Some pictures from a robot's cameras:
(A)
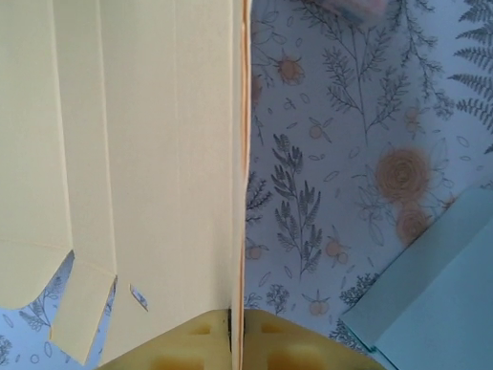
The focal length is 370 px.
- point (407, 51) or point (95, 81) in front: point (95, 81)
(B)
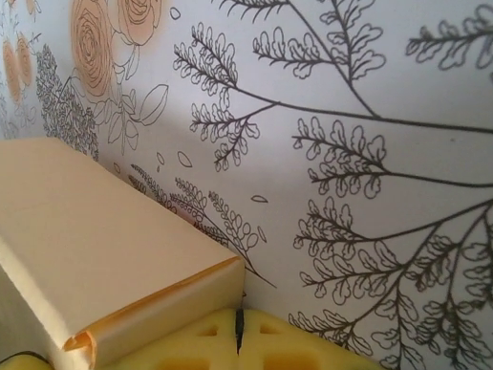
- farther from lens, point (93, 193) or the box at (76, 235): point (93, 193)
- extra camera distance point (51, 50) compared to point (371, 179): 108 mm
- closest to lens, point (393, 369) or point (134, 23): point (393, 369)
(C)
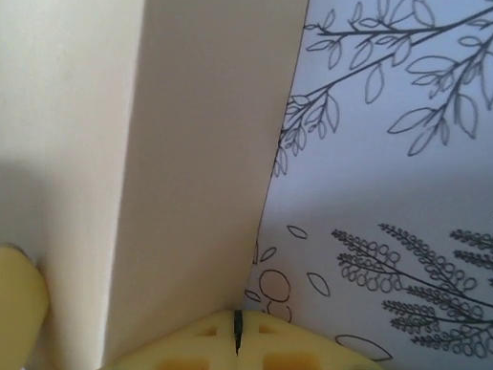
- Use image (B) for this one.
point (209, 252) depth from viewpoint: 90 mm
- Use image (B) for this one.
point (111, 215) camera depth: 98 mm
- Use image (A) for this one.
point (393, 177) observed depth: 291 mm
